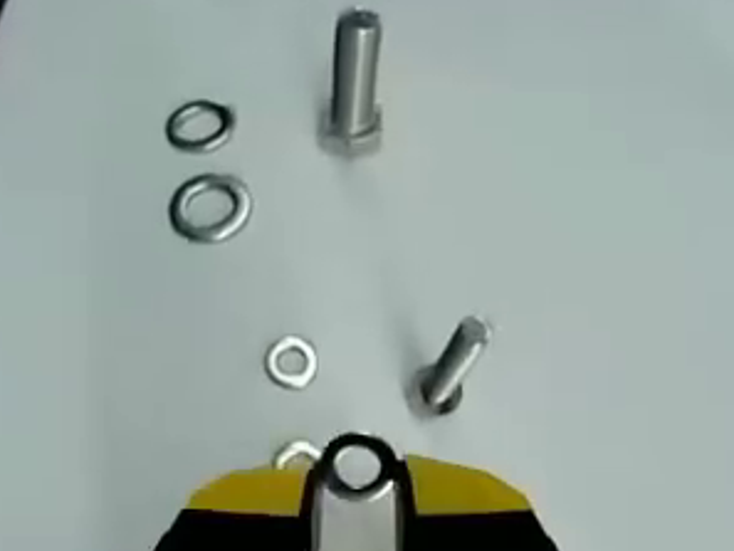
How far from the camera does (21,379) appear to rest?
0.565 feet

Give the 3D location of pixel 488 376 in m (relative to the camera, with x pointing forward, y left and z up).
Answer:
(0.193, -0.046, -0.039)

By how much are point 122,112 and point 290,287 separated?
141mm

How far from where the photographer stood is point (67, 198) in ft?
0.710

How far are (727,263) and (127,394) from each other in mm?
288

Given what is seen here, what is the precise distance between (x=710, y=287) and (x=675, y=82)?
171 millimetres

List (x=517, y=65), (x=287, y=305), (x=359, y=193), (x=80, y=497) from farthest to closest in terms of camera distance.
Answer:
(x=517, y=65) → (x=359, y=193) → (x=287, y=305) → (x=80, y=497)

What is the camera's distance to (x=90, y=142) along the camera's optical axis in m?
0.235

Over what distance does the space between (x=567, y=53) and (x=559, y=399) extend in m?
0.232

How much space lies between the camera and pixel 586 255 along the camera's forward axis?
0.224 metres

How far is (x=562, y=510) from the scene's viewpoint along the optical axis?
0.168 meters

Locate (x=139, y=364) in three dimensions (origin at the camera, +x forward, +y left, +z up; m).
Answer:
(0.182, 0.085, -0.035)

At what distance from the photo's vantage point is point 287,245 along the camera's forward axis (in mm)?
214

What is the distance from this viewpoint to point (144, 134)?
23.9 centimetres

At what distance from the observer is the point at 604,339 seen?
0.669 feet

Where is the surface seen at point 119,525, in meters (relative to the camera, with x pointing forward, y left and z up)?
(0.152, 0.084, -0.089)

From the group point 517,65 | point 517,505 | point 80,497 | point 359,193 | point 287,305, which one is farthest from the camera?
point 517,65

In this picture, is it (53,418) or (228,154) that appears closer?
(53,418)

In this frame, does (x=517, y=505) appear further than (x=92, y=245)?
No

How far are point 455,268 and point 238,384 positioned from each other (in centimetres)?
9.9

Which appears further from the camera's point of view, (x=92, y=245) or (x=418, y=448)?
(x=92, y=245)

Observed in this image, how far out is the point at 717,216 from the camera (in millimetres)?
245

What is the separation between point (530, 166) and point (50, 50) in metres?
0.304
